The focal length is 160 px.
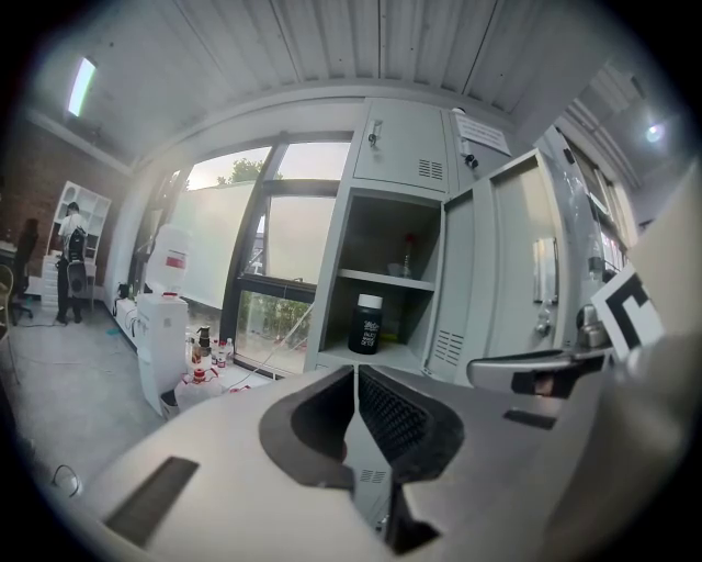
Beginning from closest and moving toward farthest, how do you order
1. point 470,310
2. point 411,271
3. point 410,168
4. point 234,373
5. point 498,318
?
point 498,318 → point 470,310 → point 410,168 → point 411,271 → point 234,373

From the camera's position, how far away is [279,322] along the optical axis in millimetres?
1178

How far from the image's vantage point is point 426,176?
38.5 centimetres

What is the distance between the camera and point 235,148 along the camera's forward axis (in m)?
1.427

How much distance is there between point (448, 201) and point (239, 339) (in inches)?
64.10

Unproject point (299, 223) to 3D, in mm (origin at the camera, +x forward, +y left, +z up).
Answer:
(1241, 428, 471)

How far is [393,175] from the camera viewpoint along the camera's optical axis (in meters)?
0.392

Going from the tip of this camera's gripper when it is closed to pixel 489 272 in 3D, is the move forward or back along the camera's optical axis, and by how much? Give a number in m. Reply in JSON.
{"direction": "forward", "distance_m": 0.122}

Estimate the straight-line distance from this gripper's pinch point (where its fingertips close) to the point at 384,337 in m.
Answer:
0.553

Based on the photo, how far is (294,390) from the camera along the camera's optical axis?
0.220 ft

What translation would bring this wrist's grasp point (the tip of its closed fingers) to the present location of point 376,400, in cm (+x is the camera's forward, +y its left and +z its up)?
(-2.7, -0.5, -1.4)

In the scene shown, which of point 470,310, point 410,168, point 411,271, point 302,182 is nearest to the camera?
point 470,310

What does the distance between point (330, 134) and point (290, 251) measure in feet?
4.114

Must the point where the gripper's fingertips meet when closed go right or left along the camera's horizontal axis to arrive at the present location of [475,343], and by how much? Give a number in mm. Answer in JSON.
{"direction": "right", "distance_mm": 197}

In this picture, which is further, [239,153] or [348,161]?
[239,153]

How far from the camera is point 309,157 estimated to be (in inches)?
51.21

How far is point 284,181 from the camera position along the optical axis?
1222mm

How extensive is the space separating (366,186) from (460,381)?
1.580 feet

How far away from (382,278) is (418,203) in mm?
225

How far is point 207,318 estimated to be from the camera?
1237 millimetres

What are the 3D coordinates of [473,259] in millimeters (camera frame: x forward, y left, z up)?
(277, -230, 44)

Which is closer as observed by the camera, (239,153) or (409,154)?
(409,154)

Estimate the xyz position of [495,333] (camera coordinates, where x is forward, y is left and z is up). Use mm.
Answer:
(207, -223, -80)

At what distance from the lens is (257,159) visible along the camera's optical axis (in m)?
1.370

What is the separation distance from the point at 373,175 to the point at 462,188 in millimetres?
250

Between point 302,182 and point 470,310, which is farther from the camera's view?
point 302,182

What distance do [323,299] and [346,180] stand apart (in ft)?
1.041
